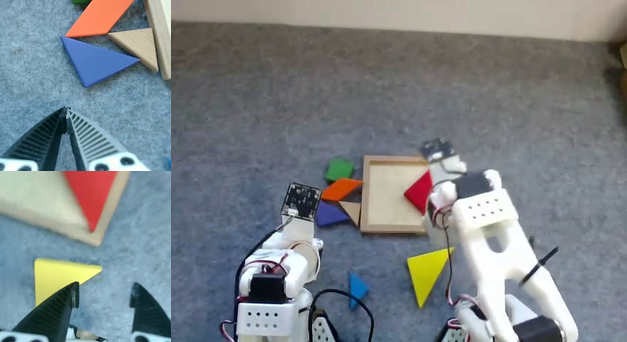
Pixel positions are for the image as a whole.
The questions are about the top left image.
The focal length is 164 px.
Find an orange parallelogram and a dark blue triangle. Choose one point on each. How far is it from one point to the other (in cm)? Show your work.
Orange parallelogram: pixel (103, 16), depth ≈ 12.7 cm
Dark blue triangle: pixel (99, 62), depth ≈ 12.6 cm
Offset across the image ≈ 3.5 cm
Depth offset = 12.7 − 12.6 = 0.1 cm
Straight-line distance = √(offset across the image² + depth offset²) = √(3.5² + 0.1²) = 3.5 cm
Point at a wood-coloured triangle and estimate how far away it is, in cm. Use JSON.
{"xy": [137, 43], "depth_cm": 12.5}
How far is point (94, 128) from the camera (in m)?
0.10
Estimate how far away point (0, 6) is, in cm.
14.9
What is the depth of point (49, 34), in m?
0.14
